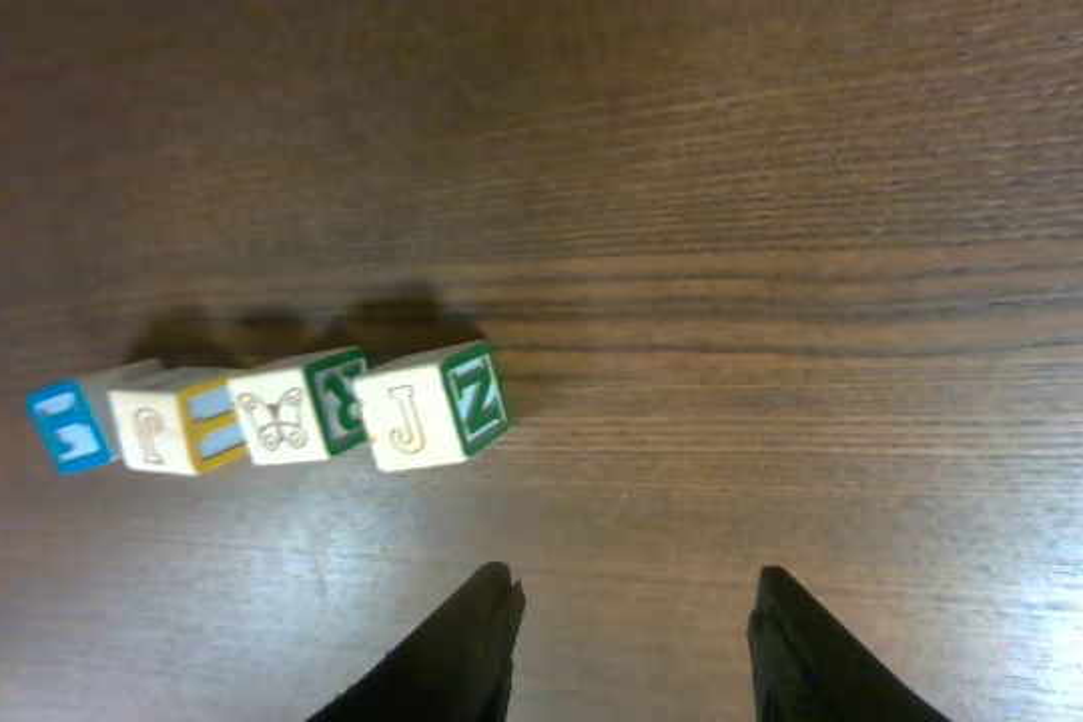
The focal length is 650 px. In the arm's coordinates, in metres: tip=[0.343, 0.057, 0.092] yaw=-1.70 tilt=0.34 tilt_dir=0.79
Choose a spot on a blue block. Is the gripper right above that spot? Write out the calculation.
Blue block: pixel (63, 418)
Where the gripper would land: (725, 407)
Gap right in the image ≈ -0.225 m
Gap up in the image ≈ -0.016 m
Image right, in the arm's axes = (cos(yaw), sin(yaw)) = (cos(-1.70), sin(-1.70)) = (-0.129, -0.992)
Image up, in the arm's axes = (-sin(yaw), cos(yaw)) = (0.992, -0.129)
Move = gap right · image right + gap up · image up = -0.225 · (-0.129, -0.992) + (-0.016) · (0.992, -0.129) = (0.013, 0.225) m
Goal = tip + move = (0.343, 0.057) + (0.013, 0.225) = (0.356, 0.282) m
Length of the move = √(0.013² + 0.225²) = 0.225 m
Lined up (within 0.02 m)? 0.225 ≥ 0.02, so no
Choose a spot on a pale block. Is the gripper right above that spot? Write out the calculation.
Pale block: pixel (432, 400)
Where the gripper would land: (725, 407)
Gap right in the image ≈ -0.075 m
Gap up in the image ≈ 0.004 m
Image right, in the arm's axes = (cos(yaw), sin(yaw)) = (cos(-1.70), sin(-1.70)) = (-0.129, -0.992)
Image up, in the arm's axes = (-sin(yaw), cos(yaw)) = (0.992, -0.129)
Move = gap right · image right + gap up · image up = -0.075 · (-0.129, -0.992) + 0.004 · (0.992, -0.129) = (0.014, 0.074) m
Goal = tip + move = (0.343, 0.057) + (0.014, 0.074) = (0.357, 0.131) m
Length of the move = √(0.014² + 0.074²) = 0.075 m
Lined up (within 0.02 m)? 0.075 ≥ 0.02, so no
